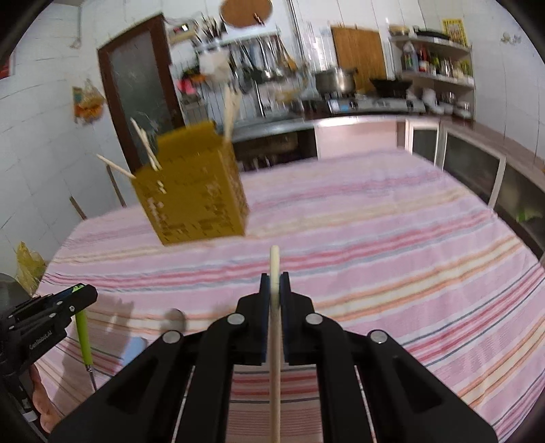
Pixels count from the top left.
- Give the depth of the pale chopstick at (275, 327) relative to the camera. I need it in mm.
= 110
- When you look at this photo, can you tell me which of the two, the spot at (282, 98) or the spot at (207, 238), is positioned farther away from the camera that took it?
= spot at (282, 98)
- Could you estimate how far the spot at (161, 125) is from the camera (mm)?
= 1360
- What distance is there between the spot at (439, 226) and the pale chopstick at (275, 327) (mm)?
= 264
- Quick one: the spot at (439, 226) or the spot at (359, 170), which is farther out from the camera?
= spot at (359, 170)
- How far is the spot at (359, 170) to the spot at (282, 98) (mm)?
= 1204
